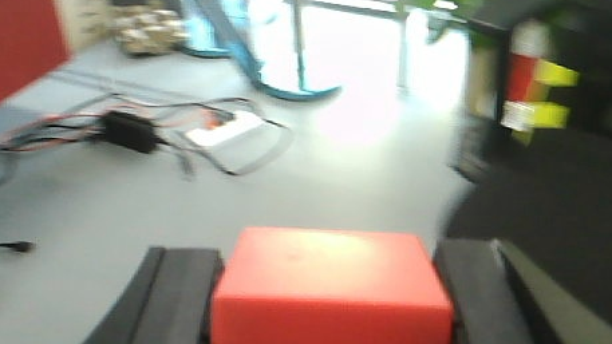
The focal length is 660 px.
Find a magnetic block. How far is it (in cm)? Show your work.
Location: (330, 320)
Edges: (212, 339), (449, 339)
Span in pixels = 449 - 212 = 237 px
Real span: about 3.1 cm
Depth = focal length * real span / span in pixels = 660 * 3.1 / 237 = 8.6 cm
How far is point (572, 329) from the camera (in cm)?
8.3
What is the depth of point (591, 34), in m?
1.157
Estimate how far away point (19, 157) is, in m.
1.836
